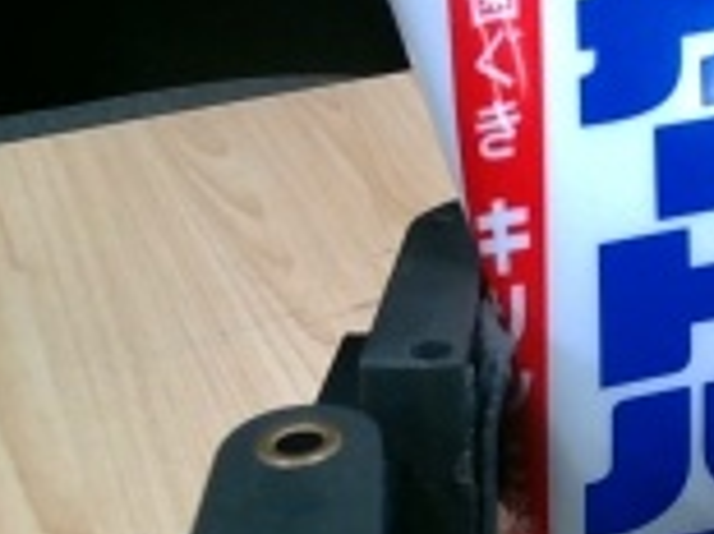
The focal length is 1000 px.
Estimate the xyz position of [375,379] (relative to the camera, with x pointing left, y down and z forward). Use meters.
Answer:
(-0.002, 0.008, 0.074)

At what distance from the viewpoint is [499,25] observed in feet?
0.240

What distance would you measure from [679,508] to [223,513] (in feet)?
0.139

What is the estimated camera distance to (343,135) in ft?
1.593

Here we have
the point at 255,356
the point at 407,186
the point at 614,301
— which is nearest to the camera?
the point at 614,301

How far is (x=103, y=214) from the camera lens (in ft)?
1.450

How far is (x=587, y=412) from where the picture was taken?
8.4 cm

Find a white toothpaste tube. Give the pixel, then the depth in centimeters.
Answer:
[670,200], 7.6 centimeters

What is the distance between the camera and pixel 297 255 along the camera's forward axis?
16.68 inches

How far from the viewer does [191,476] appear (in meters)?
0.346

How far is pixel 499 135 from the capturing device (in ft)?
0.252

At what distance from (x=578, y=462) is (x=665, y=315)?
1.5cm

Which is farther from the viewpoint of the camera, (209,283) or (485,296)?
(209,283)

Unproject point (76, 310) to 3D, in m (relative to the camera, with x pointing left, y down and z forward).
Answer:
(0.100, 0.015, 0.400)

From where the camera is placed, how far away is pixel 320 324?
0.395 meters

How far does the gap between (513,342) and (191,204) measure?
1.229 feet

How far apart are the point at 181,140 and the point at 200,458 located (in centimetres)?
18.0

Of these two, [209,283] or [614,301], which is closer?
[614,301]
